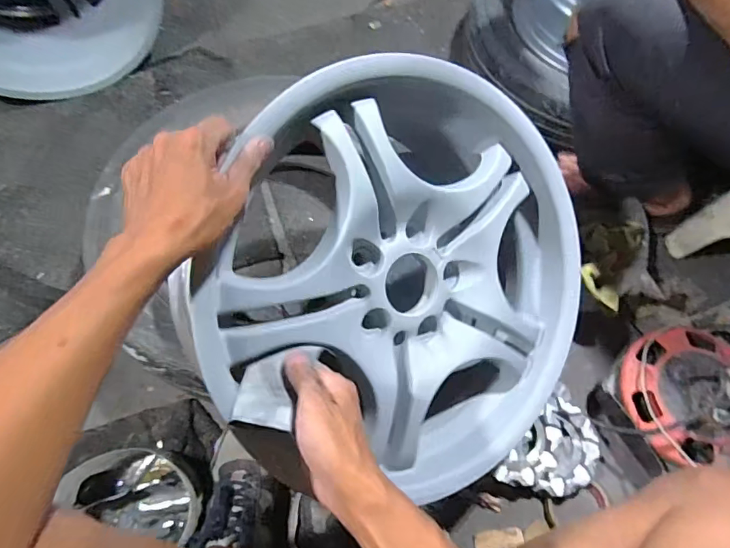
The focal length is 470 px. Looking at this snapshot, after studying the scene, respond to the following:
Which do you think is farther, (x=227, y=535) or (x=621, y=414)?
(x=621, y=414)

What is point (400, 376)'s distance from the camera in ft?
1.702

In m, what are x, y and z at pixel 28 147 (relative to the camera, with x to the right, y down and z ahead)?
(-0.680, -0.255, 0.970)

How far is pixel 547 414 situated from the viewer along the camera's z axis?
2.310 ft

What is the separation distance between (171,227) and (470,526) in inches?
23.59

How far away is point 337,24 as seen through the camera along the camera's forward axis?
1075mm

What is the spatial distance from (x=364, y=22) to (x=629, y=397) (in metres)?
0.935

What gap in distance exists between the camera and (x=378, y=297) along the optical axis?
50.2cm

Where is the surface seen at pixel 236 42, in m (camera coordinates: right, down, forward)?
(-0.285, -0.514, 1.058)

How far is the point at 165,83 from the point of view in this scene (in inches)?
40.54

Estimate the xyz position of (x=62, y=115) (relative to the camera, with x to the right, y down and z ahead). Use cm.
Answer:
(-62.6, -32.9, 99.3)

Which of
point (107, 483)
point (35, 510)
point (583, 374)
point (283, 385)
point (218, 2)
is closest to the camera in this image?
point (35, 510)

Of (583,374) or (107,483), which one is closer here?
(107,483)

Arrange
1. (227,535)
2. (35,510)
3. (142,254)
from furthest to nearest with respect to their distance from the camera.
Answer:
(227,535)
(142,254)
(35,510)

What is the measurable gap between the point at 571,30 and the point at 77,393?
0.633 m

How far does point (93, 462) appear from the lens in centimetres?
63.2

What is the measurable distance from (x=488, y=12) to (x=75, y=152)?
85.3cm

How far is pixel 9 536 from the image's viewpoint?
22.7 cm

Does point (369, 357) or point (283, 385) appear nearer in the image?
point (283, 385)

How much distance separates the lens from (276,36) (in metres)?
1.063

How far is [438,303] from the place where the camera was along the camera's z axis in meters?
0.540

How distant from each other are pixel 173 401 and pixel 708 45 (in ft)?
2.788

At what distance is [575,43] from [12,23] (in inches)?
45.41
